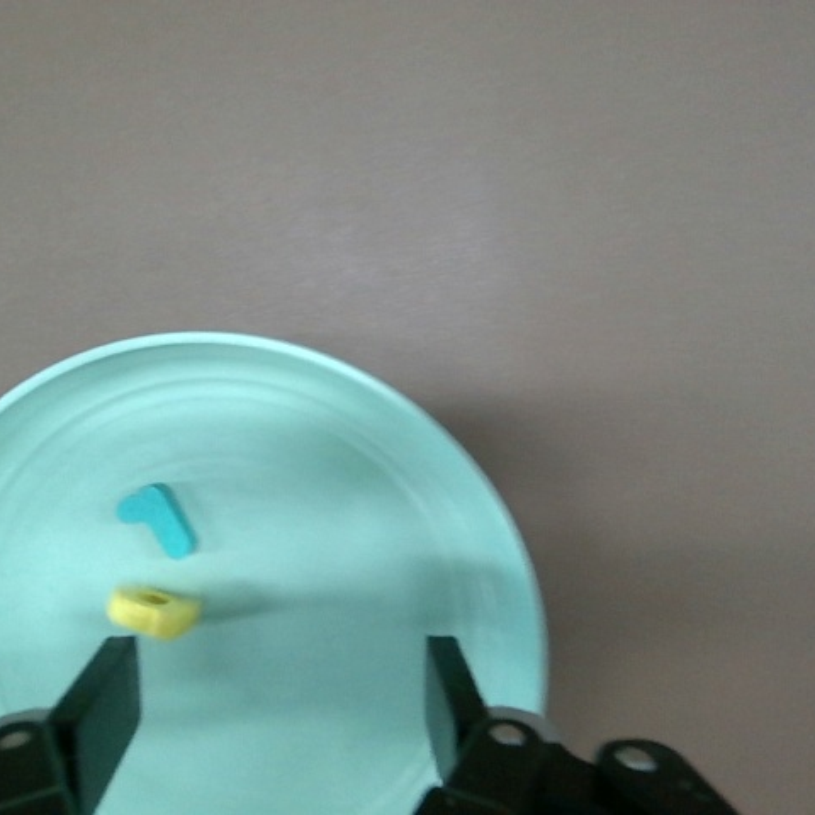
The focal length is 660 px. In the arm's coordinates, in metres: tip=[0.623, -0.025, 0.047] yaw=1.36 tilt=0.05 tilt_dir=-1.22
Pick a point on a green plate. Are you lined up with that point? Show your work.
Green plate: at (337, 510)
Spot straight below the gripper: (296, 594)
Gap right in the image: about 0.014 m
Gap up in the image: about 0.027 m
Image right, in the arm's axes = (cos(yaw), sin(yaw)) = (cos(1.36), sin(1.36)) = (0.209, 0.978)
Image up, in the arm's axes = (-sin(yaw), cos(yaw)) = (-0.978, 0.209)
Move = gap right * image right + gap up * image up = 0.014 * (0.209, 0.978) + 0.027 * (-0.978, 0.209) = (-0.023, 0.019) m
Goal = tip + move = (0.623, -0.025) + (-0.023, 0.019) = (0.600, -0.006) m
Distance to move = sqrt((-0.023)^2 + 0.019^2) = 0.030 m
Lined up (within 0.02 m)? 0.030 >= 0.02, so no
